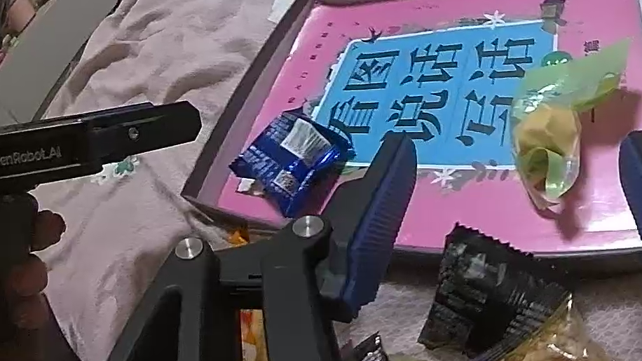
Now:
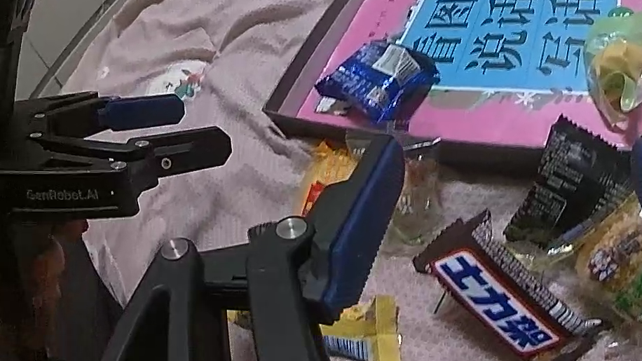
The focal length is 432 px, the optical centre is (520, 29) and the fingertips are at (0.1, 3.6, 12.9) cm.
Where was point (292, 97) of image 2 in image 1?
[212, 175]
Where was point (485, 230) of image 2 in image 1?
out of view
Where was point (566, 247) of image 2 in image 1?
out of view
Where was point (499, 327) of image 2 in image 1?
out of view
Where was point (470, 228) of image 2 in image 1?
[358, 357]
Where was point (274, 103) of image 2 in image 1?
[193, 185]
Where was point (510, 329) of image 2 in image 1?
out of view
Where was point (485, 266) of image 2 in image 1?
out of view
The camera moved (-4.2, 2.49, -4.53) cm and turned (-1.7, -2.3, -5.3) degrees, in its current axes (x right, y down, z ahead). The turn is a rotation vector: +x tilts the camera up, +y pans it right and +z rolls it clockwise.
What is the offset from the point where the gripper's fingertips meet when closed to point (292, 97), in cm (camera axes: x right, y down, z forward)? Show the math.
In image 1: (212, 175)
Lens distortion: too large to triangulate
Depth by eye: about 28.4 cm
Right of the camera: about -16.9 cm
Down from the camera: about 5.0 cm
From the fingertips = (right, down, depth) - fingertips = (-16.9, 5.0, 28.4) - (0.1, 3.6, 12.9) = (-17.0, 1.4, 15.5) cm
Would the fingertips close on that exact spot? no
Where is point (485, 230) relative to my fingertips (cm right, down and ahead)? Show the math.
In image 1: out of view, so can't triangulate
Depth by eye: about 16.0 cm
Right of the camera: about -1.4 cm
Down from the camera: about 8.1 cm
From the fingertips = (right, down, depth) - fingertips = (-1.4, 8.1, 16.0) - (0.1, 3.6, 12.9) = (-1.5, 4.5, 3.1) cm
Would the fingertips close on that exact spot? no
